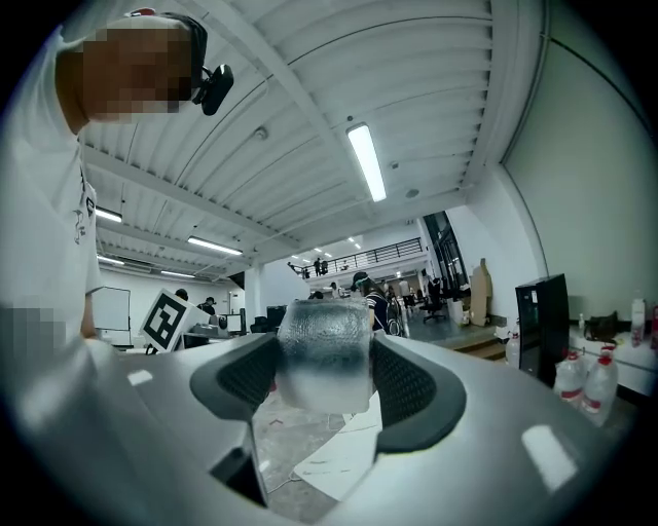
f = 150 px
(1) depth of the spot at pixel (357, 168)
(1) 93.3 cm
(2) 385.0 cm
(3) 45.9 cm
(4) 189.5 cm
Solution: (4) 189.5 cm
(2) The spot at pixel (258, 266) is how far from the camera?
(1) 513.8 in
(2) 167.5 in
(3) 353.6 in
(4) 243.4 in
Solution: (2) 167.5 in
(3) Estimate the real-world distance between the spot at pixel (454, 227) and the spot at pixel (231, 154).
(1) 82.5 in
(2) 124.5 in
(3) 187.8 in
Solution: (3) 187.8 in
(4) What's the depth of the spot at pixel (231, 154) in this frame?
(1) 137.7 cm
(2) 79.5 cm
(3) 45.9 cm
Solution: (1) 137.7 cm
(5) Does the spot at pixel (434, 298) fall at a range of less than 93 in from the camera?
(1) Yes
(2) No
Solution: (2) No
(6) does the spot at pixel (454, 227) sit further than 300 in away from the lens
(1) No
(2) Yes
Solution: (1) No
